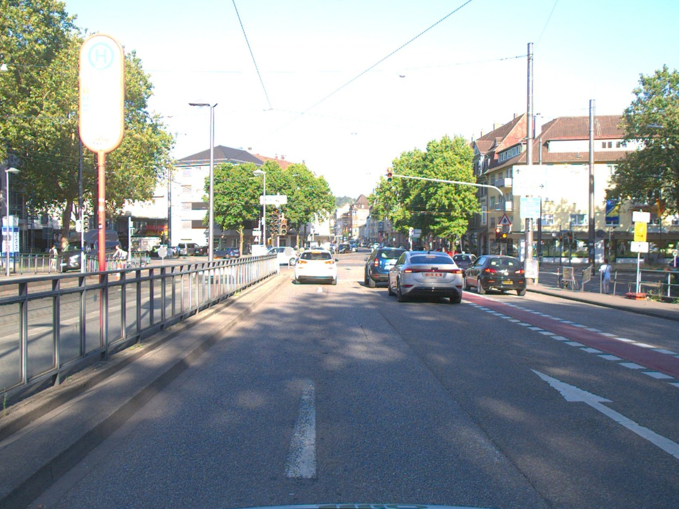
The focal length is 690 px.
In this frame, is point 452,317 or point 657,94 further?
point 657,94

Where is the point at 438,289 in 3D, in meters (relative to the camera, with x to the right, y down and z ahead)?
(2.85, 0.95, 19.69)

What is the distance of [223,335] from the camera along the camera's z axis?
38.9 feet

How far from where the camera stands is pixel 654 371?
29.9 ft

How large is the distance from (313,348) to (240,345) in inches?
46.4

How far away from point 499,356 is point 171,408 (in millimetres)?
5441

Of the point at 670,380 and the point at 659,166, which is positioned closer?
the point at 670,380

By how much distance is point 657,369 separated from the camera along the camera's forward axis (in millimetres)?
9314

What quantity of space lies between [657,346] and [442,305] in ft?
25.9

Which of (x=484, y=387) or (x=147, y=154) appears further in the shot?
(x=147, y=154)

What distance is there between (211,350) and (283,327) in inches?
127

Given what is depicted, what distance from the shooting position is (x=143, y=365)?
8055 millimetres

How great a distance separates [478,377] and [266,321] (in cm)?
667

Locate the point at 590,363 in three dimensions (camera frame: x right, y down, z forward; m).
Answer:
(3.59, 1.48, 9.80)

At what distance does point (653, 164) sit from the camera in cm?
5723

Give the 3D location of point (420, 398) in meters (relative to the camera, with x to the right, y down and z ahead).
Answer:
(0.86, 1.45, 7.22)

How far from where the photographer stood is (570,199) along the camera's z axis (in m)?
80.0

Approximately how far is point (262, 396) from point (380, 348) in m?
3.97

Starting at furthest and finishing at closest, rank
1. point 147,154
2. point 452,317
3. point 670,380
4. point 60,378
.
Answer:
point 147,154 → point 452,317 → point 670,380 → point 60,378

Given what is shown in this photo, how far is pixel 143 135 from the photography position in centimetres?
6465

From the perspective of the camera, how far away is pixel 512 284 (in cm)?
2472

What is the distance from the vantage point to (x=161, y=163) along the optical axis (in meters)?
67.2

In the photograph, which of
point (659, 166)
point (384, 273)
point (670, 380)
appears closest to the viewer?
point (670, 380)
